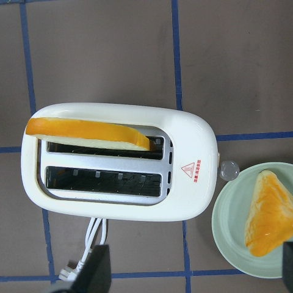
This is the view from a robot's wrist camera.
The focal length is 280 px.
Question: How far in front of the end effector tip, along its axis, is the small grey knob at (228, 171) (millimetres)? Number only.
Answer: 165

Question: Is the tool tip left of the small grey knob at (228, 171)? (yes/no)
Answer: Yes

